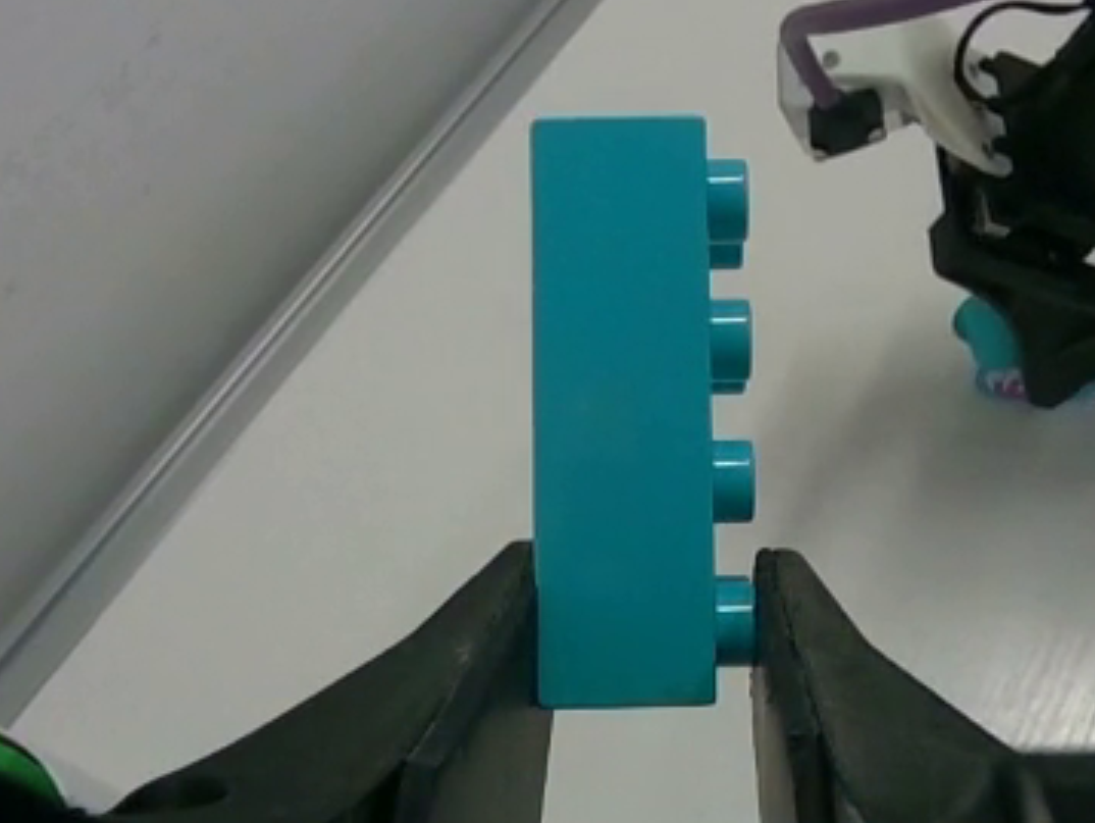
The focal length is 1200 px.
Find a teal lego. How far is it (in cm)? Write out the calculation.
Location: (637, 481)
Endpoints: (643, 120), (643, 705)
Span in pixels = 705 - 120 = 585 px
Physical span ≈ 6.2 cm
Depth = focal length * physical span / span in pixels = 1200 * 6.2 / 585 = 12.7 cm
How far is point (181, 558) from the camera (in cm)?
53.7
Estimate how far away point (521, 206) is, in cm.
62.1
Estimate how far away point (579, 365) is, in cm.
12.6
